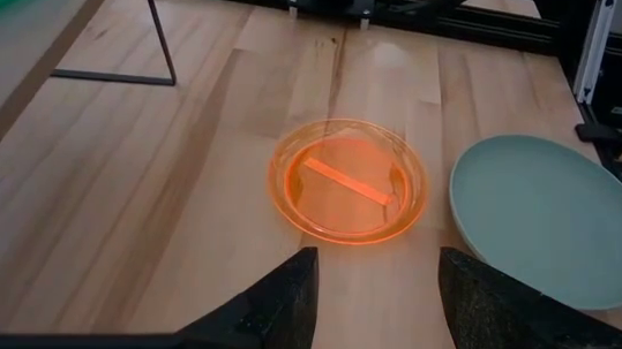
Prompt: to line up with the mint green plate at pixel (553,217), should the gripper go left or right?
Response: Right

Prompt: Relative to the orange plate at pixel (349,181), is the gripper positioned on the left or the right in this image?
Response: Right

